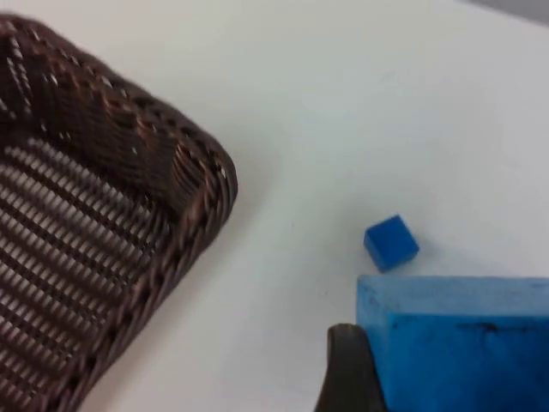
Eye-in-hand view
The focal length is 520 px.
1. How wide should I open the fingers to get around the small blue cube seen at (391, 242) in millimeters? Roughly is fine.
35 mm.
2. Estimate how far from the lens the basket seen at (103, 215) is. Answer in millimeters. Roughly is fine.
412 mm.
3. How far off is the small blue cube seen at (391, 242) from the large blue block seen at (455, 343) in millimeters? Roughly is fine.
295 mm.
